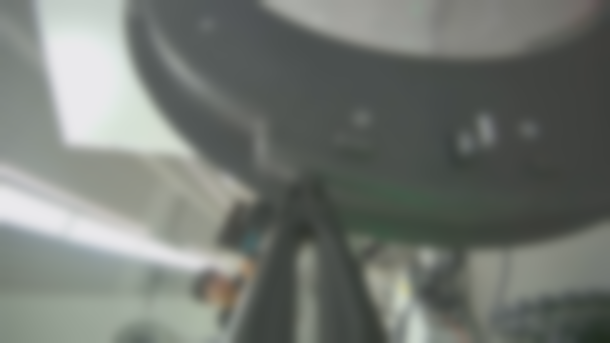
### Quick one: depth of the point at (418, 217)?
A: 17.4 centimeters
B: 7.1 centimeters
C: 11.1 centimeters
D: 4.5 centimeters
C

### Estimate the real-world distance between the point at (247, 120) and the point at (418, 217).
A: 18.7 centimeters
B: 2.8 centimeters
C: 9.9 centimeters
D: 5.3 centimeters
C

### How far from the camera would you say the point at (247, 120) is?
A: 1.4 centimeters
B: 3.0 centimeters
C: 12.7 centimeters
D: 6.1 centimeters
C

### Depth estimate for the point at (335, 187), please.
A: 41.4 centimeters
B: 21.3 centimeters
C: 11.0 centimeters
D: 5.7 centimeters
C

